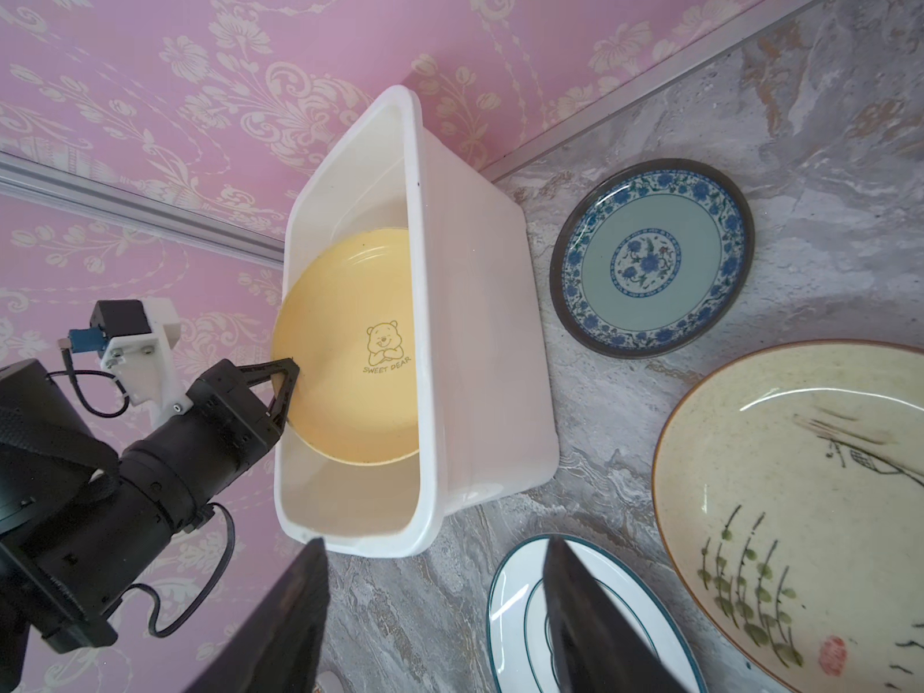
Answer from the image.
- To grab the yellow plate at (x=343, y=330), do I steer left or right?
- Left.
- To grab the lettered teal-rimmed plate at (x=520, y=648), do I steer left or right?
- Right.
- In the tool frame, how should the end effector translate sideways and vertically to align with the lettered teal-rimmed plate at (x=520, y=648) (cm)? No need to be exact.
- 8 cm to the right / 30 cm down.
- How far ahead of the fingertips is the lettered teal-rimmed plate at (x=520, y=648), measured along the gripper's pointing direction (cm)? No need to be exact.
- 14 cm.
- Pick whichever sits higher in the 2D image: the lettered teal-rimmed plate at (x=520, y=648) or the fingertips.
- The fingertips.
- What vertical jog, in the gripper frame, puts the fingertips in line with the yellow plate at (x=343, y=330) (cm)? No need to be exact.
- 7 cm down.
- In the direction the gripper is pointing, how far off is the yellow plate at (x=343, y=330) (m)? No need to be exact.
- 0.28 m.
